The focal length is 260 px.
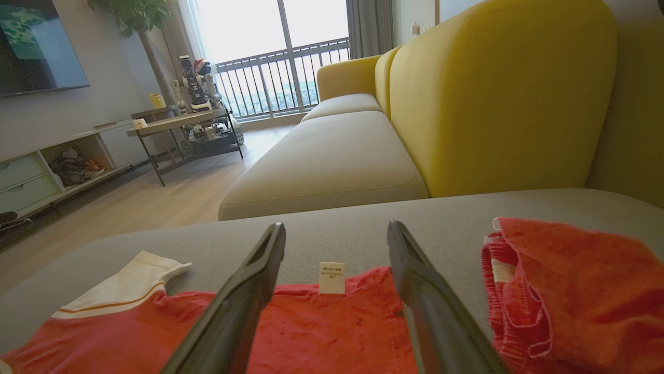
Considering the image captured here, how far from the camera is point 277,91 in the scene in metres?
3.85

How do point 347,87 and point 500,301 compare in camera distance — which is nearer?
point 500,301

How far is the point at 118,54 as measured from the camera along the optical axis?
2639 mm

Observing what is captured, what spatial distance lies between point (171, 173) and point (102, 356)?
2.56m

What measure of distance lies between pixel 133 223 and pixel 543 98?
1.94m

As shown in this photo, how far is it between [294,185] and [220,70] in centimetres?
402.5

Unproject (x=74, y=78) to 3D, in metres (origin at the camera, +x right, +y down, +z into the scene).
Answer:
(-2.280, -1.151, 2.150)

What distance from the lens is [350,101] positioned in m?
2.04

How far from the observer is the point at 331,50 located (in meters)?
3.50

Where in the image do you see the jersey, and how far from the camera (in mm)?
(321, 332), 231 mm

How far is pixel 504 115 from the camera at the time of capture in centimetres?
48.7

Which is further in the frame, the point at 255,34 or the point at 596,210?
the point at 255,34

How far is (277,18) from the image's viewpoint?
11.258 ft

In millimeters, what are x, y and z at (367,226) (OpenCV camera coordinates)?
(51, 28, 380)

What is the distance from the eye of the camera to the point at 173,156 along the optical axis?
2.80 meters

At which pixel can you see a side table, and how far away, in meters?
(182, 122), 1.973 meters

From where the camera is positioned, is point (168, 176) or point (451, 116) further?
point (168, 176)

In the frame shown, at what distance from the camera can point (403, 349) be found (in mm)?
206

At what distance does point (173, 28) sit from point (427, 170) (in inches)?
162.34
